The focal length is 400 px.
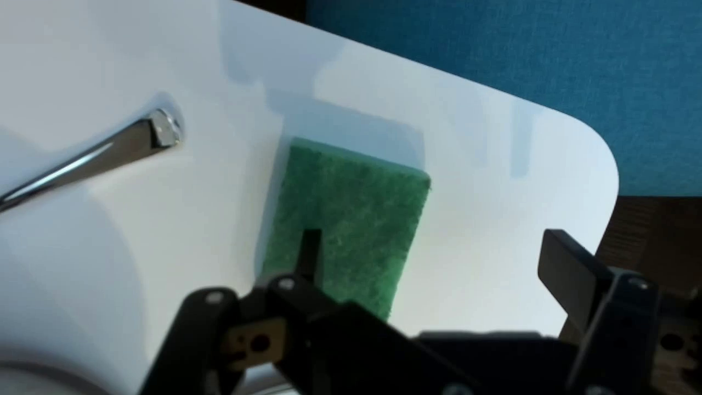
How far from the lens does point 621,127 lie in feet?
1.250

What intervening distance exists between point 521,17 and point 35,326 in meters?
0.398

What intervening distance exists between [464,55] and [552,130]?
187 mm

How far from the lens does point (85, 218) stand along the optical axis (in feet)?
0.605

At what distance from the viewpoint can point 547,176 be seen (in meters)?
0.194

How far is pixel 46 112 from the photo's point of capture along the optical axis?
0.561 ft

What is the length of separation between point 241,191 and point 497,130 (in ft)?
0.398

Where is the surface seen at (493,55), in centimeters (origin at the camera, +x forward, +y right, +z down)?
(35.2, 12.1, -12.6)

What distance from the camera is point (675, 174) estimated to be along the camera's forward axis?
41.0cm

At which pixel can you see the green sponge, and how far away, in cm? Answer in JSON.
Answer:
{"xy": [354, 219], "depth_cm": 16.8}

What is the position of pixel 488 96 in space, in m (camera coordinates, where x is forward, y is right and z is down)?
(0.182, 0.061, -0.046)

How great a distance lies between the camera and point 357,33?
34.7cm

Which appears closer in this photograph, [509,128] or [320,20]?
[509,128]

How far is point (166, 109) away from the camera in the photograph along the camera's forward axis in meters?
0.173

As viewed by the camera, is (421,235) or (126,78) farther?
(421,235)

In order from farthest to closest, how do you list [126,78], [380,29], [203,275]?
[380,29] > [203,275] > [126,78]

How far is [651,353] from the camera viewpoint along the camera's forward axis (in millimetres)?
82

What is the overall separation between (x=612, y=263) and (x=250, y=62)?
3.118 ft
